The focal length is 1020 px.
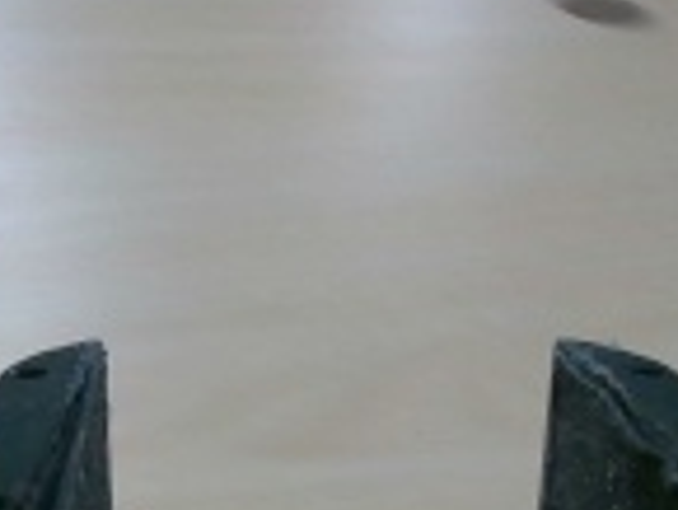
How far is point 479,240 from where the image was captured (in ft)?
1.112

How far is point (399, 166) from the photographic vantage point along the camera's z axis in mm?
375

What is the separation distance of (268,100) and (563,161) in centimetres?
11.6

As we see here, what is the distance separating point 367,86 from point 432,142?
0.051 m

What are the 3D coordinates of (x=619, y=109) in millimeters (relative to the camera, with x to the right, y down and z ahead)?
(116, -60, 445)

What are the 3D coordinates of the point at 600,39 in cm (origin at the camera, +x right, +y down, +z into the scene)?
(12.5, -10.3, 51.5)

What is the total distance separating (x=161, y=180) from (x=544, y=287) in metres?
0.130

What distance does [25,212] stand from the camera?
31.4cm

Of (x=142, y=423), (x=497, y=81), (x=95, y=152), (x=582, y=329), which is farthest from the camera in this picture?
(x=497, y=81)

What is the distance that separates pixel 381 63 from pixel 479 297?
0.173 meters

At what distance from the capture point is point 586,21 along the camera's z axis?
534mm

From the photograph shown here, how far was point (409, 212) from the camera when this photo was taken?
1.142 ft

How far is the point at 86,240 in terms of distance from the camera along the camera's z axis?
306 mm

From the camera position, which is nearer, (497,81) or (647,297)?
(647,297)

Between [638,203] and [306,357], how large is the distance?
16.1 cm

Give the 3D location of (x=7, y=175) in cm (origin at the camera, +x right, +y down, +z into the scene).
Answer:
(-11.1, -2.6, 33.3)

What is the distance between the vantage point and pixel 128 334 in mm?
271

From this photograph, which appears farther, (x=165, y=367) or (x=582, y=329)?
(x=582, y=329)

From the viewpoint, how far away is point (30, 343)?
26.1cm

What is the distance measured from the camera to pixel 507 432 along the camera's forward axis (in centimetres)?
26.1

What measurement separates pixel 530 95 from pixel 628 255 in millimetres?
122

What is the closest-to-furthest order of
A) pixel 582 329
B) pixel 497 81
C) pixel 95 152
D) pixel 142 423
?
pixel 142 423 → pixel 582 329 → pixel 95 152 → pixel 497 81

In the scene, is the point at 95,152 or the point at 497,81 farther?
the point at 497,81
